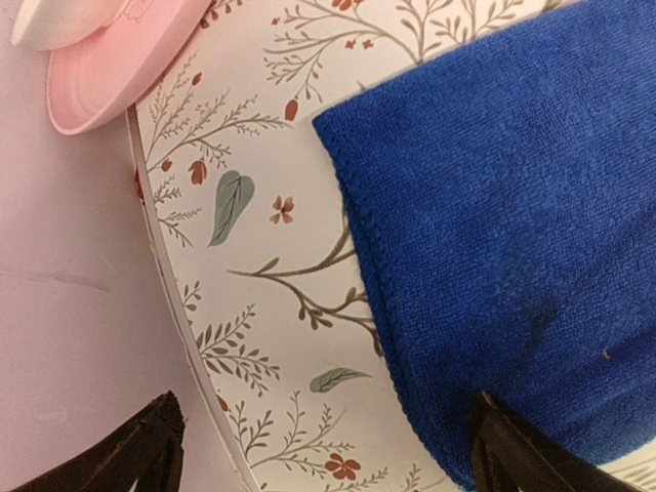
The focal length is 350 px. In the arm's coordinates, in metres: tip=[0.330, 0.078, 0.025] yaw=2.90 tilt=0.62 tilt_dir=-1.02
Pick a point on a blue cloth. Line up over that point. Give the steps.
Blue cloth: pixel (497, 166)
Spot straight below the gripper: (356, 388)
Gap right in the picture ≈ 0.045 m
Gap up in the picture ≈ 0.073 m
Picture right, in the arm's axes = (cos(yaw), sin(yaw)) = (cos(2.90), sin(2.90)) = (-0.971, 0.239)
Picture up, in the arm's axes = (-sin(yaw), cos(yaw)) = (-0.239, -0.971)
Move = gap right × picture right + gap up × picture up = 0.045 × (-0.971, 0.239) + 0.073 × (-0.239, -0.971) = (-0.061, -0.060) m
Target = tip + move = (0.330, 0.078) + (-0.061, -0.060) = (0.269, 0.018) m
Distance to move = √((-0.061)² + (-0.060)²) = 0.086 m
Lined up before moving (within 0.02 m)? 0.086 ≥ 0.02, so no
